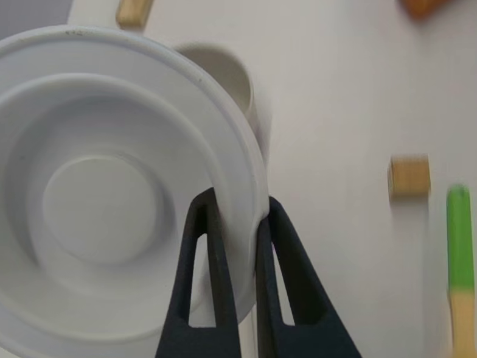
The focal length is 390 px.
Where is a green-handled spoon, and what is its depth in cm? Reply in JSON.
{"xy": [460, 301], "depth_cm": 27.6}
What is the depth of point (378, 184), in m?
0.330
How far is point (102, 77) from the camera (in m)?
0.114
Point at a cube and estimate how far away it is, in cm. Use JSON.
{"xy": [409, 176], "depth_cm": 30.9}
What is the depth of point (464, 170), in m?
0.313
